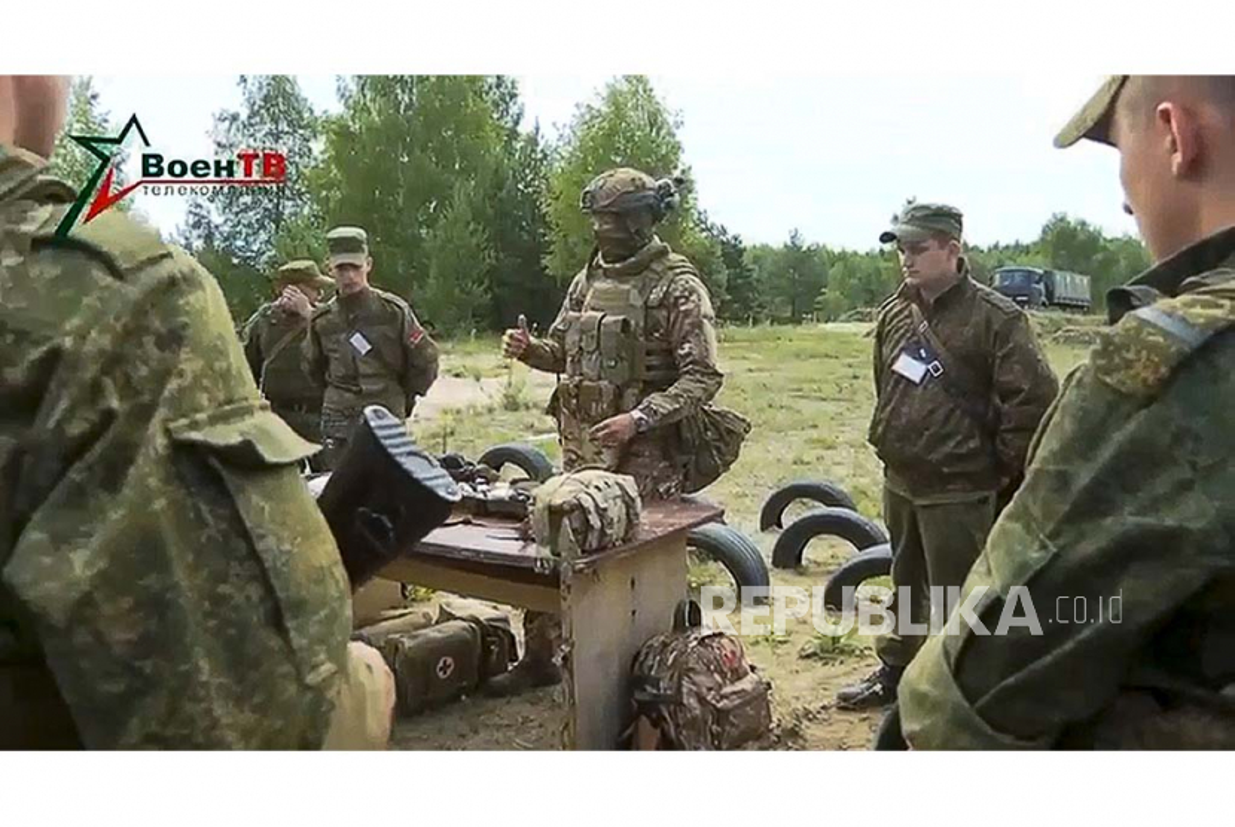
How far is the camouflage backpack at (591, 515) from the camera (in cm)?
257.8
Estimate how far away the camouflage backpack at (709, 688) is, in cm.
273.2
